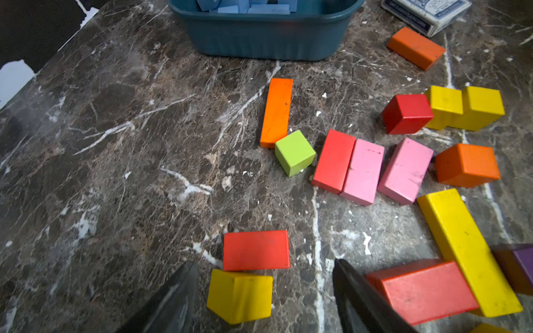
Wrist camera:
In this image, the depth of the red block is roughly 168 millimetres.
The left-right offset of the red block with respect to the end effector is 6 millimetres to the left.
